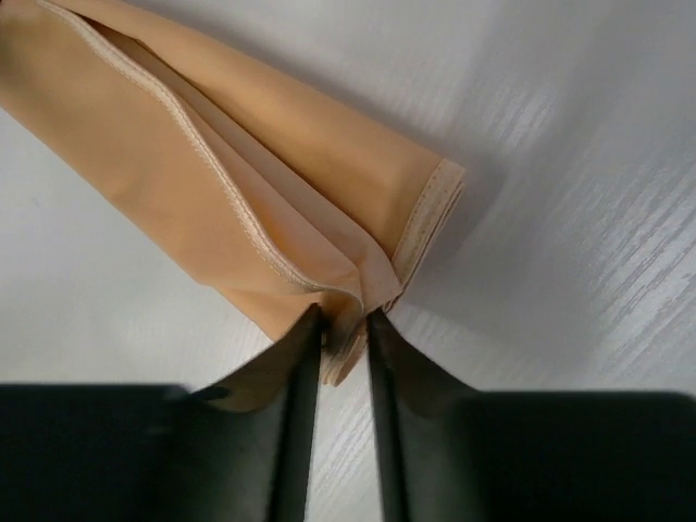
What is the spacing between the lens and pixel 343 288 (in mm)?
131

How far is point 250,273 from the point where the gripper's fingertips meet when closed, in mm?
37

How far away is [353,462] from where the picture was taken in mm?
197

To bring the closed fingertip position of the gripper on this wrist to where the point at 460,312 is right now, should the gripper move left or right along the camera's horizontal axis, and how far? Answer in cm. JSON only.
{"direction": "right", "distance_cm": 4.2}

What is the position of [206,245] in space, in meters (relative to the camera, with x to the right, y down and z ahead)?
(-0.057, -0.006, 0.170)

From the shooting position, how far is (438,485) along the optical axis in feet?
0.12

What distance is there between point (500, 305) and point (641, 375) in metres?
0.05

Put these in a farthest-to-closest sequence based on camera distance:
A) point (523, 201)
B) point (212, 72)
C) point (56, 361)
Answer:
point (56, 361)
point (212, 72)
point (523, 201)

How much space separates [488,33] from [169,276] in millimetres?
174

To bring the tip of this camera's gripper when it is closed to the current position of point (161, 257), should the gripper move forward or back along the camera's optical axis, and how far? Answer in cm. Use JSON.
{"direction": "forward", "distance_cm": 5.9}

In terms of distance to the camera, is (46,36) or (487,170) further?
(46,36)

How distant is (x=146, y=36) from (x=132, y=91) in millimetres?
23

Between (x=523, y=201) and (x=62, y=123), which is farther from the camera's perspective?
(x=62, y=123)

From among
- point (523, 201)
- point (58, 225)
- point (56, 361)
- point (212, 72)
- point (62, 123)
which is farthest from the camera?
point (56, 361)

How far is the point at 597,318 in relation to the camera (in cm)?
12.9

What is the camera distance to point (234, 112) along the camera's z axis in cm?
15.4

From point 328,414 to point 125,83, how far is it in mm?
164

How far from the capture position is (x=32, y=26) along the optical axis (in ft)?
0.60

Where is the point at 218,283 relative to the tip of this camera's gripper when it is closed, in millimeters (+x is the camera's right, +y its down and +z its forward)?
(-50, -9, 22)

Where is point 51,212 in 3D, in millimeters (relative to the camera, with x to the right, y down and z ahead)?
(-168, -27, 238)

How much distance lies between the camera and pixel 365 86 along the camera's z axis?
0.452 feet

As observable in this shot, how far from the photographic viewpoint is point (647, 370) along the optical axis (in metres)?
0.13

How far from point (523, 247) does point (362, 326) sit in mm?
56

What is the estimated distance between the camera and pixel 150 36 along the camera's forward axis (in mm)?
155

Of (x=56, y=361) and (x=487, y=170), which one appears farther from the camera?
(x=56, y=361)

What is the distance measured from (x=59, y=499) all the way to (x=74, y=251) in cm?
25.4

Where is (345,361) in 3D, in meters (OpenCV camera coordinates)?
(-0.002, 0.035, 0.148)
